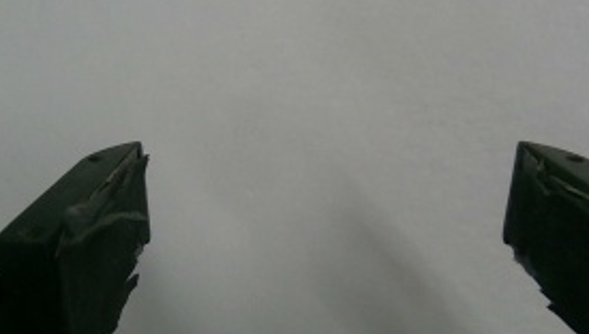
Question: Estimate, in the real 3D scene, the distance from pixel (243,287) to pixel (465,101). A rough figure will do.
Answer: 0.10 m.

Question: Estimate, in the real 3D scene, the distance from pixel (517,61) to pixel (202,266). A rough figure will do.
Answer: 0.13 m.

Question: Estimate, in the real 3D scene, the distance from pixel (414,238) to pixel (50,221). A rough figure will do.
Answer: 0.11 m.

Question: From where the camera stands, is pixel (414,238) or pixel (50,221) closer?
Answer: Pixel (50,221).

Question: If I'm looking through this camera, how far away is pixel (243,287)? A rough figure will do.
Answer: 0.15 m.

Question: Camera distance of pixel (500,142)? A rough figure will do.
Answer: 0.16 m.

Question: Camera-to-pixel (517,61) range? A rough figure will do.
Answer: 0.17 m.

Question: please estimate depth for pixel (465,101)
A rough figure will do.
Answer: 0.16 m.

